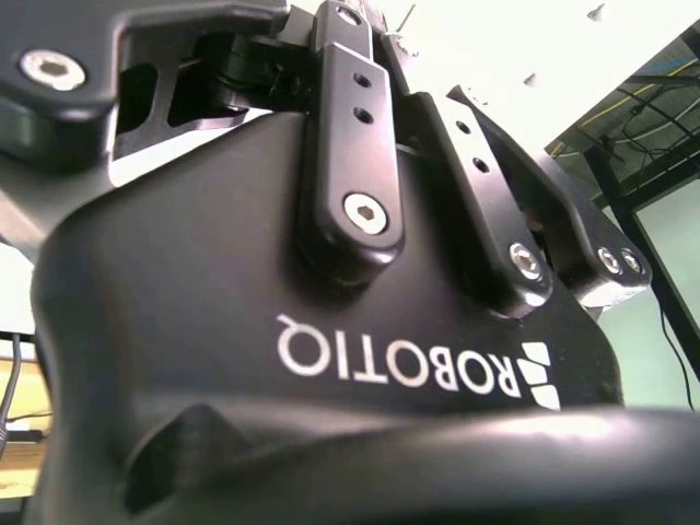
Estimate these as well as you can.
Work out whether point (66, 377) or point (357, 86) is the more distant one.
point (357, 86)
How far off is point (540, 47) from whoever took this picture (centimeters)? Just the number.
18.8
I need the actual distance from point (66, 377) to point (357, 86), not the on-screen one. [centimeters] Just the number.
8.1
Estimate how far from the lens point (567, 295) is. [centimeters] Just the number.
9.9
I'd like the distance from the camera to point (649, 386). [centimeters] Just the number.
135.8
